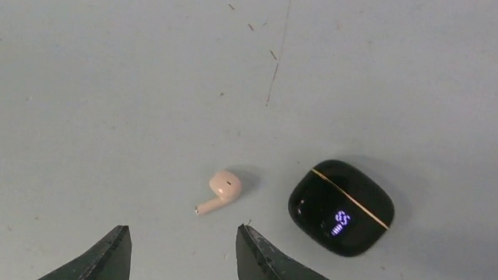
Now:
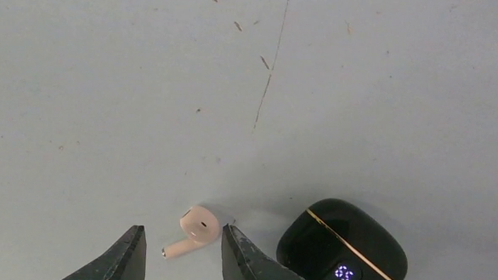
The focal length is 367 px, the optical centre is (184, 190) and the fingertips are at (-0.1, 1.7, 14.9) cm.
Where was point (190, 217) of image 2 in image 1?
[217, 179]
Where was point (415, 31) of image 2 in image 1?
[391, 24]
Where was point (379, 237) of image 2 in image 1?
[371, 188]
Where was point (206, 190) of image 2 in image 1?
[229, 157]
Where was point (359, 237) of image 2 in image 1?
[355, 189]
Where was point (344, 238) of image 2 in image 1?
[344, 190]
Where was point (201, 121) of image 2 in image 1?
[224, 102]
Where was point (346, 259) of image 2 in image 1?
[344, 206]
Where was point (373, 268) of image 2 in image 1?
[367, 213]
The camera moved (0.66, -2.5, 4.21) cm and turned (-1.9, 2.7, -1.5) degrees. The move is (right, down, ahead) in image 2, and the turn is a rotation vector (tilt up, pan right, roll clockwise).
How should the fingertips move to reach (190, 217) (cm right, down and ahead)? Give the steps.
In image 1: (217, 179)
Lens distortion: small
Without the rotation = (217, 179) rotated by (1.9, -2.7, 1.5) degrees = (200, 167)
Shift in y = 167 - 217 = -50 px
Pixels from centre = 167 - 190 = -23 px
Depth = (focal length * move down - pixels from centre * move ahead) / shift = (367 * (-2.5) - (-23) * 4.21) / (-50) = (-917.5 - (-96.83)) / (-50) = -820.67 / (-50) = 16.4 cm
Right of the camera = (x - centre x) * depth / focal length = (190 - 184) * 16.4 / 367 = 0.3 cm
Down from the camera = (y - centre y) * depth / focal length = (217 - 190) * 16.4 / 367 = 1.2 cm
Offset = (right, down, depth) - fingertips = (0.3, 1.2, 16.4) - (-0.1, 1.7, 14.9) = (0.4, -0.5, 1.5) cm
Between the fingers? maybe
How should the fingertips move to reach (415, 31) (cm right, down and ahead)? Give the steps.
In image 1: (391, 24)
Lens distortion: small
Without the rotation = (391, 24) rotated by (1.9, -2.7, 1.5) degrees = (376, 19)
Shift in x = 376 - 415 = -39 px
Pixels from centre = 376 - 184 = 192 px
Depth = (focal length * move right - pixels from centre * move ahead) / shift = (367 * 0.66 - 192 * 4.21) / (-39) = (242.22 - 808.32) / (-39) = -566.1 / (-39) = 14.5 cm
Right of the camera = (x - centre x) * depth / focal length = (415 - 184) * 14.5 / 367 = 9.1 cm
Down from the camera = (y - centre y) * depth / focal length = (31 - 190) * 14.5 / 367 = -6.3 cm
Offset = (right, down, depth) - fingertips = (9.1, -6.3, 14.5) - (-0.1, 1.7, 14.9) = (9.2, -8.0, -0.4) cm
Between the fingers? no
